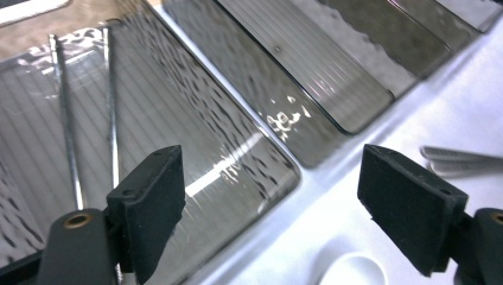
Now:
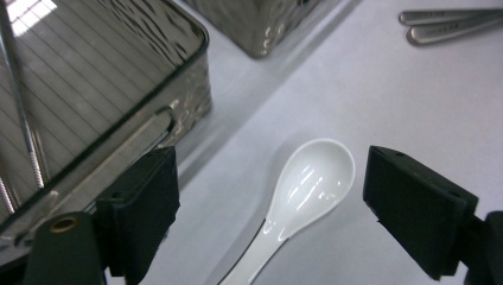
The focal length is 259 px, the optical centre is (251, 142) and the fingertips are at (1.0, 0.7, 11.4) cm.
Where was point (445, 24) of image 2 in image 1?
[458, 163]
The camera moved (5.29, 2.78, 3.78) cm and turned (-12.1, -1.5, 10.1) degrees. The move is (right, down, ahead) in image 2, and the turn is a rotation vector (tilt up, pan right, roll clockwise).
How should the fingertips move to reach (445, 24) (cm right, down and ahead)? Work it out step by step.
In image 1: (458, 163)
Lens distortion: small
With the camera's turn undone = (458, 163) rotated by (12.1, 1.5, -10.1) degrees = (469, 69)
Parallax in y = 69 - 24 = 45 px
Pixels from centre = 69 - 142 = -73 px
Depth = (focal length * move down - pixels from centre * move ahead) / parallax = (259 * 2.78 - (-73) * 3.78) / 45 = (720.02 - (-275.94)) / 45 = 995.96 / 45 = 22.1 cm
Right of the camera ≈ 16.8 cm
Down from the camera ≈ -10.2 cm
Offset = (right, down, depth) - fingertips = (16.8, -10.2, 22.1) - (1.0, 0.7, 11.4) = (15.8, -10.9, 10.7) cm
Between the fingers? no
